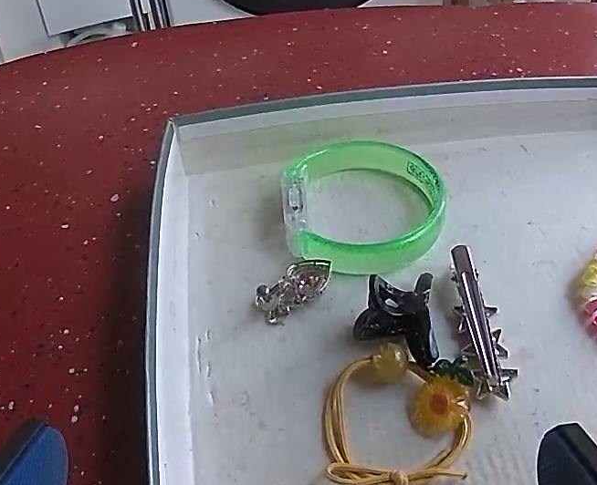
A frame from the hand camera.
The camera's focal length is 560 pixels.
Between the spot at 596,407 and the spot at 402,242, the one that comes first in depth is the spot at 596,407.
The range from the camera to the spot at 143,242 is 258 mm.
The spot at 59,443 is at a depth of 106 mm.
The spot at 497,289 appears at a camera distance of 219 mm.
The distance of the spot at 143,242 from the spot at 402,242 is about 120 mm.
The photo places the spot at 275,384 at a depth of 199 mm.
From where the picture was taken, the spot at 444,332 is about 207 mm away.
Straight-line distance, the spot at 59,443 to the spot at 596,407: 176 mm.
